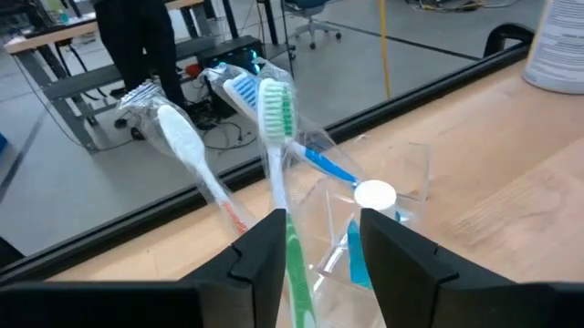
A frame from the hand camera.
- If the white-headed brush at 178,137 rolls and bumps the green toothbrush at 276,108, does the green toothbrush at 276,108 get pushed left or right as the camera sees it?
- right
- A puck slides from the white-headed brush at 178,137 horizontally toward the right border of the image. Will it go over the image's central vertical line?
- yes
